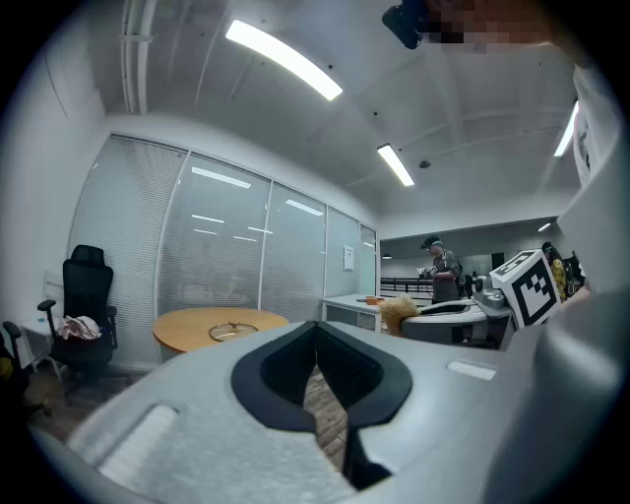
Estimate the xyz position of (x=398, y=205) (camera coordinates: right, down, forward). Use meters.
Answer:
(2.363, -1.246, 3.816)

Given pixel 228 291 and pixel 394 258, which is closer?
pixel 228 291

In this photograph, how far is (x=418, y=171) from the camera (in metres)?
3.122

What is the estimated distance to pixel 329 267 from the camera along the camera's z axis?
2552mm

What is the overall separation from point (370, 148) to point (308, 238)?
2.344 m

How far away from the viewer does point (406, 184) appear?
2.538m

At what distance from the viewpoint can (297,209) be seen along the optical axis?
87.94 inches

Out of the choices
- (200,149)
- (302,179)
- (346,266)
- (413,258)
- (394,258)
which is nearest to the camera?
(200,149)

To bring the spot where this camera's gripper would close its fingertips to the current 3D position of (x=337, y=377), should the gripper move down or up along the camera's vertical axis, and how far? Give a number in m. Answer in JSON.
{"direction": "down", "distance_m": 0.033}

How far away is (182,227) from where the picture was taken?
1.220 metres

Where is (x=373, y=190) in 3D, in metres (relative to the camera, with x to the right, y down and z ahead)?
(1.712, -1.718, 4.023)

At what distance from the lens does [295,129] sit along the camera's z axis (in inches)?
90.94

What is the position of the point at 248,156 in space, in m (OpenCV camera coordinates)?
(-0.922, -1.289, 1.757)

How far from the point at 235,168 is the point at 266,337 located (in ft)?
7.022

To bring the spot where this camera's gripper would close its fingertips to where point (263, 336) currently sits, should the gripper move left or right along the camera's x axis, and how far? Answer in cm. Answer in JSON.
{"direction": "left", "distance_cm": 4.1}

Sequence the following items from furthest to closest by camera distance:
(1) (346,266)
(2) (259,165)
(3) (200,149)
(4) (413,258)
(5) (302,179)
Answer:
1. (4) (413,258)
2. (1) (346,266)
3. (5) (302,179)
4. (2) (259,165)
5. (3) (200,149)

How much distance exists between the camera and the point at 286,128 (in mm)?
2242

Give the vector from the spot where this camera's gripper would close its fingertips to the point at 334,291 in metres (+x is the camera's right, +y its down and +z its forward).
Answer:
(0.330, 0.712, 2.454)

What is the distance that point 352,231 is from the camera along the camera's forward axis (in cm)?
319.4

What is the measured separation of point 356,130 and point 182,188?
289.2cm

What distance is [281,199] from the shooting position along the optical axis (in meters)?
2.051

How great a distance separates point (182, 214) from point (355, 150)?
10.514ft

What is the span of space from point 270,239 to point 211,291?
93.4 centimetres

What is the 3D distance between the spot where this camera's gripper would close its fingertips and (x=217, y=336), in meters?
0.926

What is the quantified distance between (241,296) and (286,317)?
0.689 meters

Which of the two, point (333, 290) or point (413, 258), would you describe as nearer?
point (333, 290)
